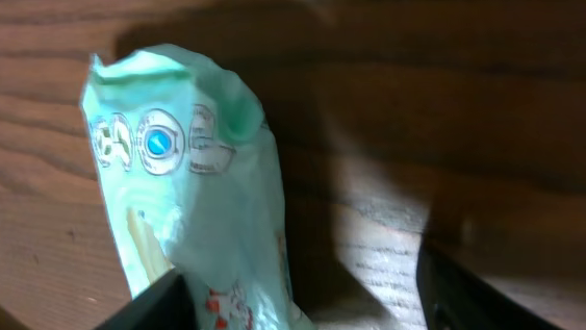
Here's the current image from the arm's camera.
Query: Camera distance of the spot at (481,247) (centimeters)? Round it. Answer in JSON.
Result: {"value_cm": 9}
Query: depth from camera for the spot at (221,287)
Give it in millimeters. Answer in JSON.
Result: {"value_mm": 79}
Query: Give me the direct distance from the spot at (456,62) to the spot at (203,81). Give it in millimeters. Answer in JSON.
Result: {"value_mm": 59}
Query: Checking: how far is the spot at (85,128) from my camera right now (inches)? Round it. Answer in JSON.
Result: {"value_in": 5}
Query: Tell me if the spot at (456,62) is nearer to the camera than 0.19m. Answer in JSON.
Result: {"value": true}
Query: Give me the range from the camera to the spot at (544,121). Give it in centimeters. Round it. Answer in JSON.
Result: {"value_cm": 7}
